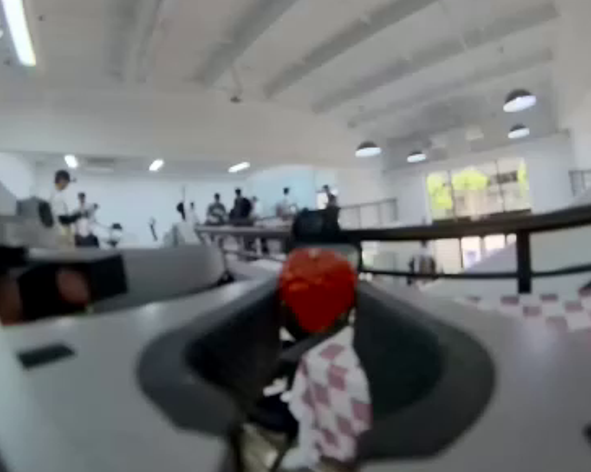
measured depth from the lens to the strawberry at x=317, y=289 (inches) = 4.2
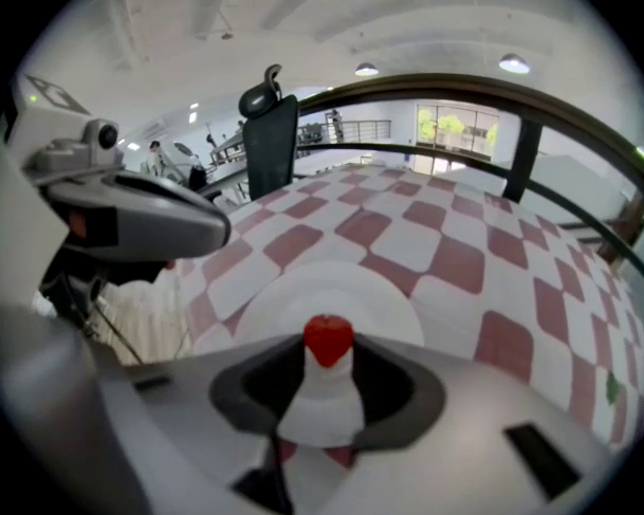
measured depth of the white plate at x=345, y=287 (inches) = 6.0
